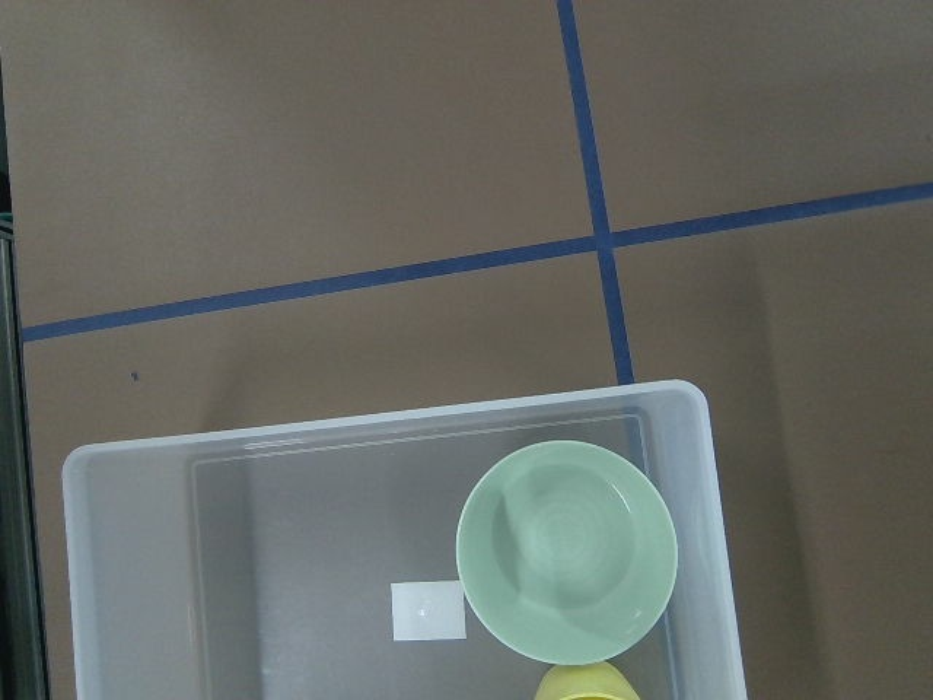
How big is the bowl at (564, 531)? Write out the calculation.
Real span ~ 12.1 cm
Edge pixels: (567, 441), (567, 664)
Span in pixels = 664 - 441 = 223 px
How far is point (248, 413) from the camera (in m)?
0.44
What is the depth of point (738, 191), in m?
0.42
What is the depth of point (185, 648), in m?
0.43
